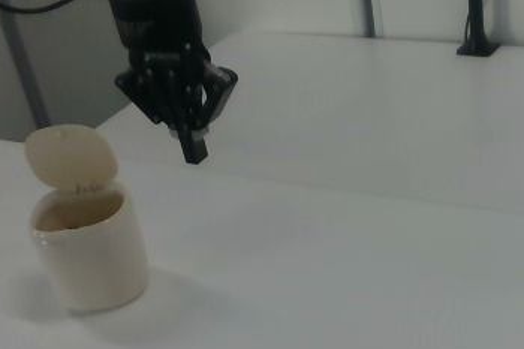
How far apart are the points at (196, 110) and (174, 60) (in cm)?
6.2
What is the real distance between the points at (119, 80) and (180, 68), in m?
0.078
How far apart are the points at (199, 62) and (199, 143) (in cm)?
8.9
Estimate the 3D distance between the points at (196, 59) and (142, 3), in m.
0.069
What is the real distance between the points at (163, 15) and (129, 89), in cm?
10.9
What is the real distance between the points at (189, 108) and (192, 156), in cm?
5.3
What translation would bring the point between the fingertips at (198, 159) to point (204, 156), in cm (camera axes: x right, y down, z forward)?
0.8, -0.2, -1.2
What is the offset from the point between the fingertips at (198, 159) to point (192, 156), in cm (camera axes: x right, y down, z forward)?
-0.3, -0.2, -1.5
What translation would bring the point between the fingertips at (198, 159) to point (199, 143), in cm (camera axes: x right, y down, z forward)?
0.5, -1.4, -2.3
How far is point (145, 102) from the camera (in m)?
0.872
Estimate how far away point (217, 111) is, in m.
0.865
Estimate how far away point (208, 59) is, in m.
0.832
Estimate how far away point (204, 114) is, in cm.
84.8
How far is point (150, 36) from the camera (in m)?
0.796
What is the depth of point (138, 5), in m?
0.780
